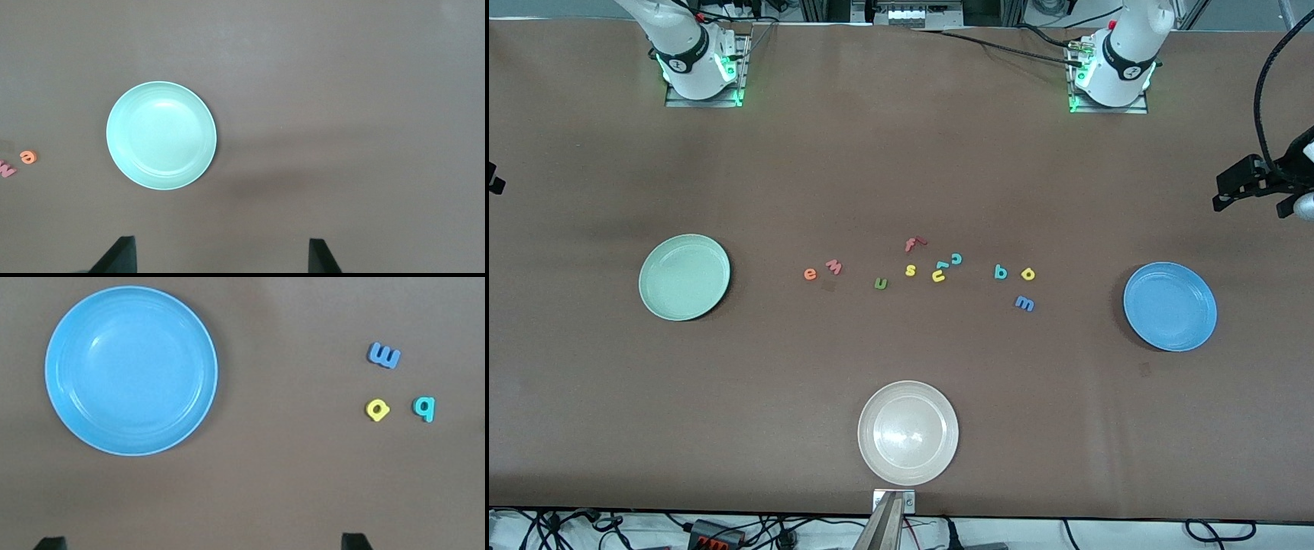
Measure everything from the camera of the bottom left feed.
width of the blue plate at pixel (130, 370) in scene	19.9 cm.
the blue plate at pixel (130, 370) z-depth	55.4 cm.
